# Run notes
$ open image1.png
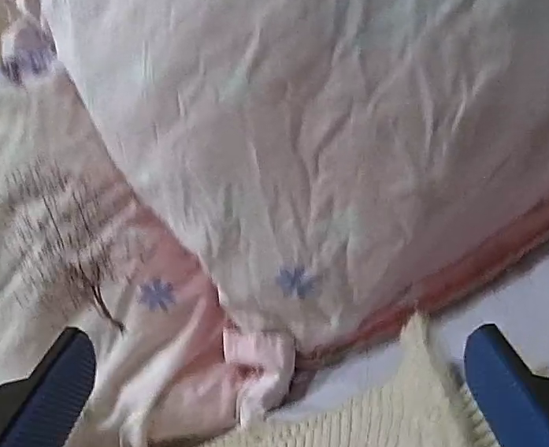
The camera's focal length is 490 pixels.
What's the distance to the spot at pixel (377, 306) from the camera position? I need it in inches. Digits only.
7.9
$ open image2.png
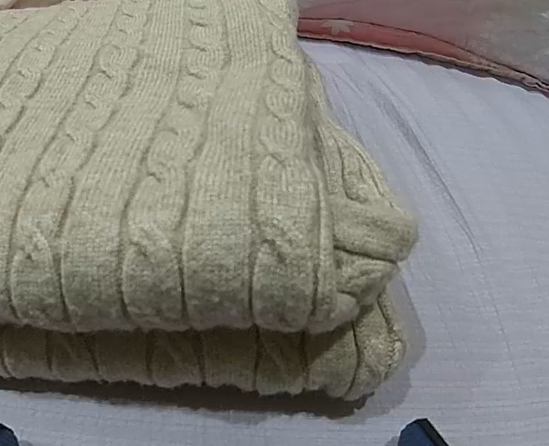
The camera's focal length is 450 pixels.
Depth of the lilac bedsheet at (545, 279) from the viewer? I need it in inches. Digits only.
5.9
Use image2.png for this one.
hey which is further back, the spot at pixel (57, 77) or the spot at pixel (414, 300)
spot at pixel (414, 300)
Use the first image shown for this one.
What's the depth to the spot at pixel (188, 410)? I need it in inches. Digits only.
10.1
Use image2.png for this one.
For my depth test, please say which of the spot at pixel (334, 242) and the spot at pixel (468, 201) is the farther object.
spot at pixel (468, 201)
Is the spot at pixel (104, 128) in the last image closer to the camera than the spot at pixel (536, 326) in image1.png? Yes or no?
yes
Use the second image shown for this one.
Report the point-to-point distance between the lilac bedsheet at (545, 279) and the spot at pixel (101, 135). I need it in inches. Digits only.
6.1
